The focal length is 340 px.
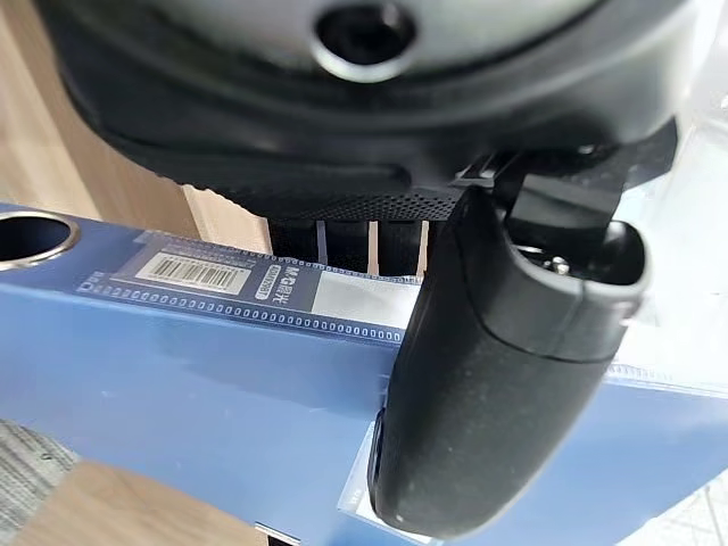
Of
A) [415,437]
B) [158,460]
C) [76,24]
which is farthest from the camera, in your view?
[158,460]

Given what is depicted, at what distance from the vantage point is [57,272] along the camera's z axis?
4.23 inches

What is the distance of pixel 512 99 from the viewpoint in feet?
0.16

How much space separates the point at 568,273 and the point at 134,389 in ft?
0.49

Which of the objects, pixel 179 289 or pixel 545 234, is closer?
pixel 545 234

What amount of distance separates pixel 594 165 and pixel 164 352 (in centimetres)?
12.8

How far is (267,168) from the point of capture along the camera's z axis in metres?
0.06

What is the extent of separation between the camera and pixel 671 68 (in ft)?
0.15

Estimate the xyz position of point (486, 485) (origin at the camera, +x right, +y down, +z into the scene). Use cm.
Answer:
(2.7, 5.1, 8.8)

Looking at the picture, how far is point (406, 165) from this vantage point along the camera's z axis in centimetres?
6.1

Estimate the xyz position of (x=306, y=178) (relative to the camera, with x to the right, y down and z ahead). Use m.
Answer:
(-0.014, -0.021, 0.065)

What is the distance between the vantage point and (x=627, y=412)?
0.12 m

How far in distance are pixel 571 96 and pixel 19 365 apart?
0.18 meters

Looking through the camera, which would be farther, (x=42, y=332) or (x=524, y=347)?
(x=42, y=332)

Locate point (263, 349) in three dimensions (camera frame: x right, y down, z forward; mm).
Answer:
(-36, 20, 107)

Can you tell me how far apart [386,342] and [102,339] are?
0.308 ft

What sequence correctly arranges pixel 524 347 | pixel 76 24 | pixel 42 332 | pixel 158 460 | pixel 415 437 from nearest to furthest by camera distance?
pixel 76 24, pixel 524 347, pixel 415 437, pixel 42 332, pixel 158 460

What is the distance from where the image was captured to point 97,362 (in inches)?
4.77

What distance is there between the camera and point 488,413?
0.07 m

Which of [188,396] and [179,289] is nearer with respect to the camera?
[179,289]

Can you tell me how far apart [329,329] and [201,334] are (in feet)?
0.13

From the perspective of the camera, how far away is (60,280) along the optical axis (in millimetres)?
105

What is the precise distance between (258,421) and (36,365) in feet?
0.27
